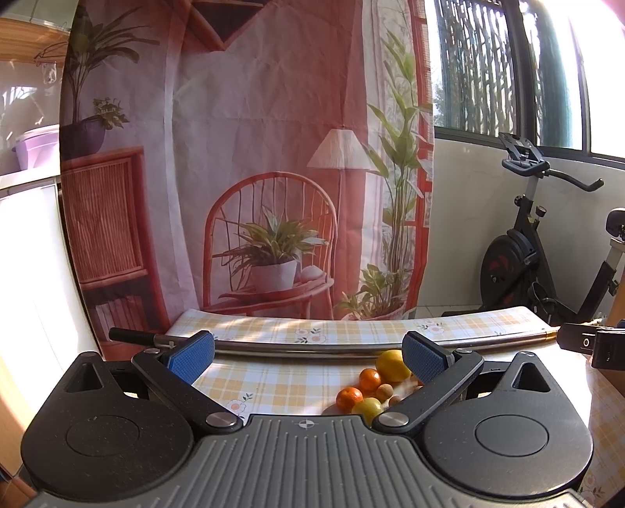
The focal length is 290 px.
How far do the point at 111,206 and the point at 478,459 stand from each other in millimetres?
701

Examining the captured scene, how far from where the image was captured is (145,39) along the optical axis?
1.460 ft

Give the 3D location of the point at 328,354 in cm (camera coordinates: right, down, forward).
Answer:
(3.9, 16.1, 50.5)

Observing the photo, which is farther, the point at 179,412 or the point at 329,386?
the point at 329,386

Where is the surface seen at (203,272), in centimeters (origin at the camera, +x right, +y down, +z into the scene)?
(-26.5, 2.0, 71.9)

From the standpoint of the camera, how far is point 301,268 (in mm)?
867

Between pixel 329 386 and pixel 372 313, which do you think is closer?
pixel 329 386

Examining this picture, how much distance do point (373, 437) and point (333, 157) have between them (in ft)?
2.734

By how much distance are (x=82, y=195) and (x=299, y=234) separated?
58.3 centimetres

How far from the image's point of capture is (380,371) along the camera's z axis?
447mm

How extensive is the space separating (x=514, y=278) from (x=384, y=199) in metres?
0.772

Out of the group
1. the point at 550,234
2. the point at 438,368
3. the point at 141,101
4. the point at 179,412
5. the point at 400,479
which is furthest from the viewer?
the point at 550,234

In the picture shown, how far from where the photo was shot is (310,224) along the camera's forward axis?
0.841 m

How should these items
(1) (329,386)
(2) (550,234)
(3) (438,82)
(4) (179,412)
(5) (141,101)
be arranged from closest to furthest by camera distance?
1. (4) (179,412)
2. (1) (329,386)
3. (5) (141,101)
4. (2) (550,234)
5. (3) (438,82)

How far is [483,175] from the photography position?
1377 millimetres

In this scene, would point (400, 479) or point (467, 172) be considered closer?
point (400, 479)

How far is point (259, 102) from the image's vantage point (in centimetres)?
65.0

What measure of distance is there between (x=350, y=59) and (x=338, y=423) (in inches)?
37.81

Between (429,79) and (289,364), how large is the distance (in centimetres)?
114.9

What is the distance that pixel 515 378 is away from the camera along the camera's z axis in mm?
68

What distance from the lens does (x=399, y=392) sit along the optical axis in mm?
428

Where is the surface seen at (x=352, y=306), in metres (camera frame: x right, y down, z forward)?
(0.168, 0.156, 1.054)

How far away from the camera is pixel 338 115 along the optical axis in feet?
2.538
